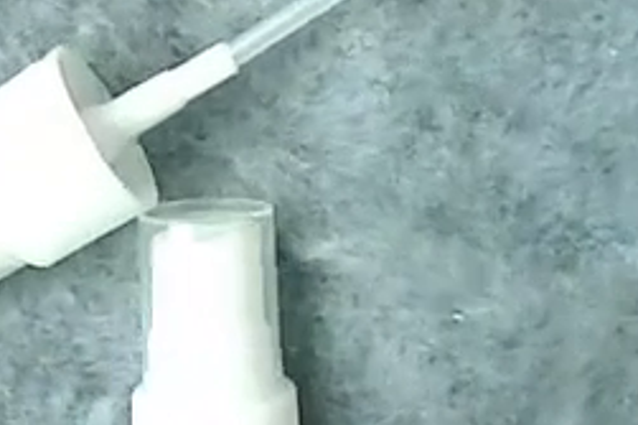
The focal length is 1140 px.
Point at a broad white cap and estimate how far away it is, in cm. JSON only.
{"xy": [214, 400], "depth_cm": 14.5}
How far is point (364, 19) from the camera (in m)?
0.142
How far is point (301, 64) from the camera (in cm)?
14.5
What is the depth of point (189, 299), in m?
0.144
